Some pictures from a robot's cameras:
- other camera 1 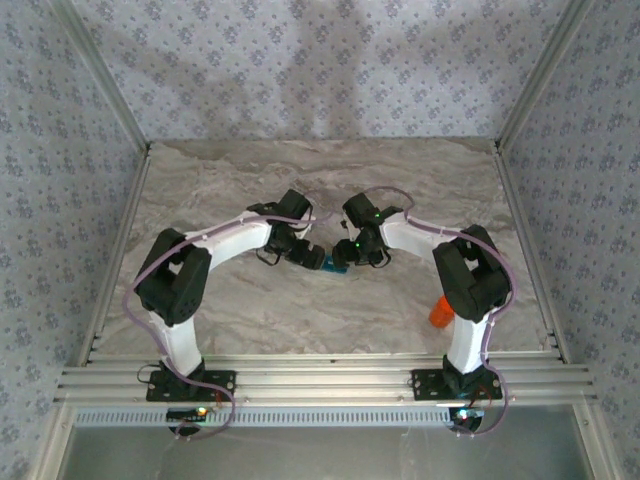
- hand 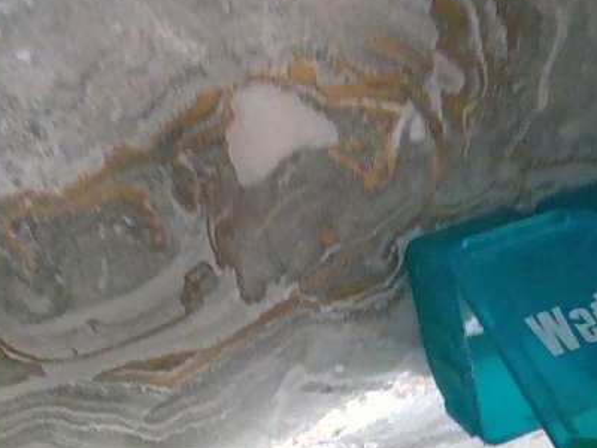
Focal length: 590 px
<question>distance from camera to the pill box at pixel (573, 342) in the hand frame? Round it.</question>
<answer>9 centimetres</answer>
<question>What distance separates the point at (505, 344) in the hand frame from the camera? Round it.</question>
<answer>9 centimetres</answer>
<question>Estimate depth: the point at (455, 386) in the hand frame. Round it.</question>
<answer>11 centimetres</answer>
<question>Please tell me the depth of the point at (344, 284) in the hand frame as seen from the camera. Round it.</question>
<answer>12 centimetres</answer>
